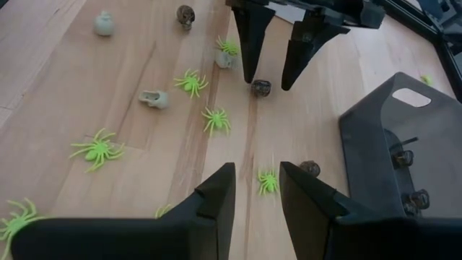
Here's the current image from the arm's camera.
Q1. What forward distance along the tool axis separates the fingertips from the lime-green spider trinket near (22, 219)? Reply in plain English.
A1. 17 mm along the approach axis.

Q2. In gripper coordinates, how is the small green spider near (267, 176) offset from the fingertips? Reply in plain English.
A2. Go 23 mm right, 64 mm down and 99 mm forward.

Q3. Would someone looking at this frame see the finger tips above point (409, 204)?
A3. Yes.

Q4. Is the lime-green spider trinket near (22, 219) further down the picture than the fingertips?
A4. Yes.

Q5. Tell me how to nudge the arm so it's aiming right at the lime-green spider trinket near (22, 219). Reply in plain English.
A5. Go 138 mm left and 44 mm down.

